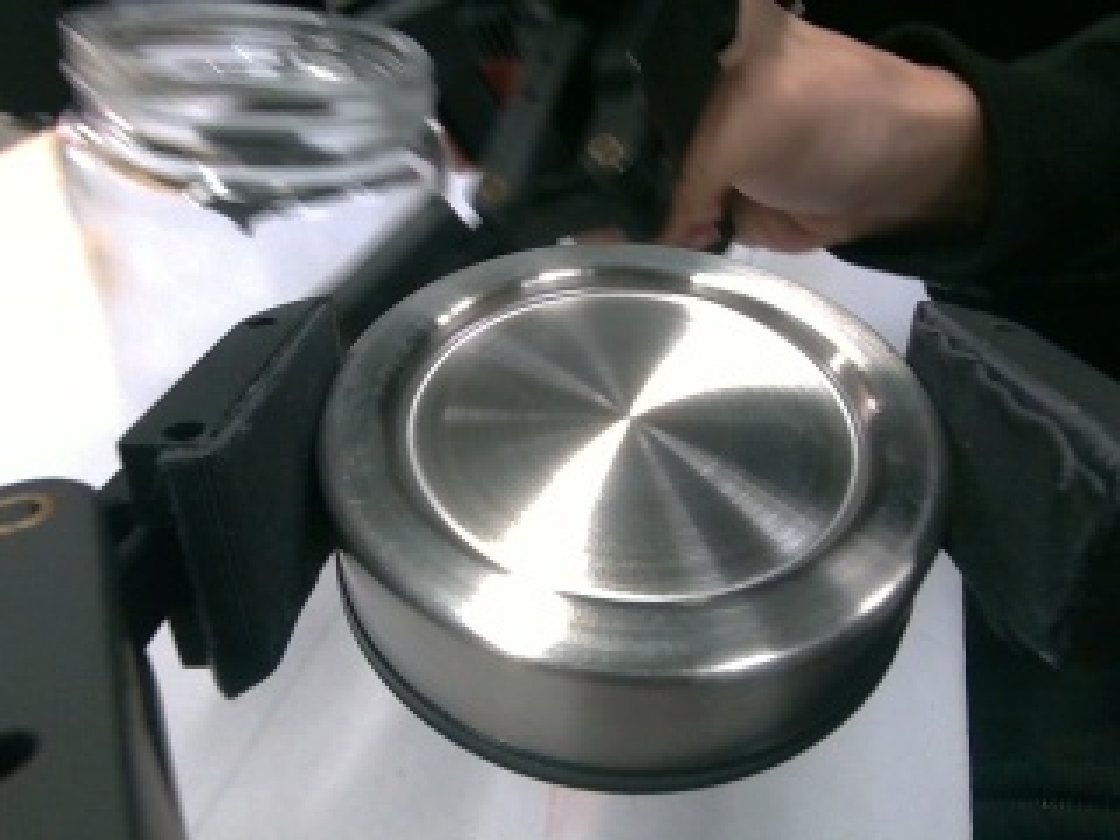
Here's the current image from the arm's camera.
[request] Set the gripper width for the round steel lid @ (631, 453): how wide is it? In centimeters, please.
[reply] Something like 6.8 cm.
